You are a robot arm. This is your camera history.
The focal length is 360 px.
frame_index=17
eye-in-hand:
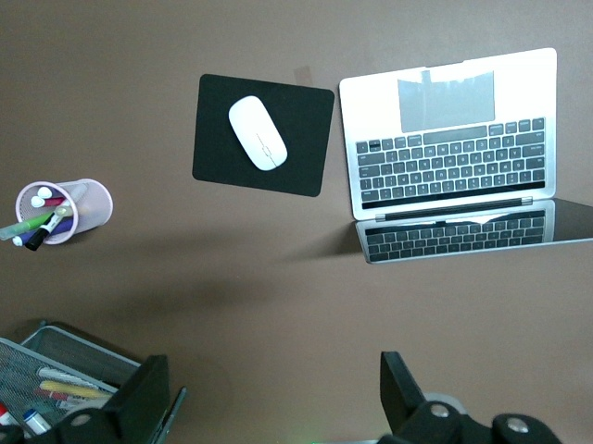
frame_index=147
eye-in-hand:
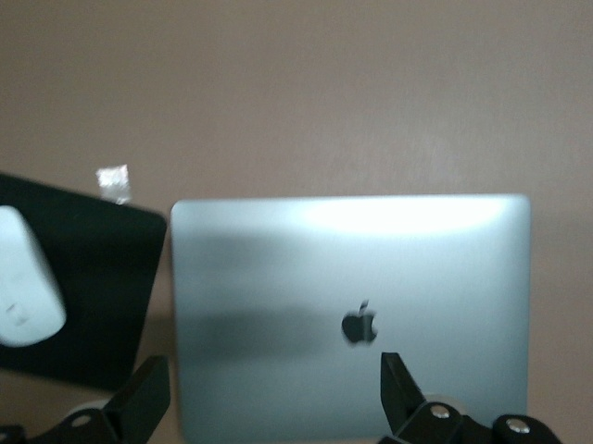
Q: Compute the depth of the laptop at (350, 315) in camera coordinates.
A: Approximately 30.4 cm.
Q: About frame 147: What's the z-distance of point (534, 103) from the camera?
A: Approximately 30.9 cm.
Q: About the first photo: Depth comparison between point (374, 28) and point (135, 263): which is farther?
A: Point (135, 263).
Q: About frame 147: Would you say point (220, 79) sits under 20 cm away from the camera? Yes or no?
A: No.
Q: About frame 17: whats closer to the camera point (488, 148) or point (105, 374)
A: Point (488, 148).
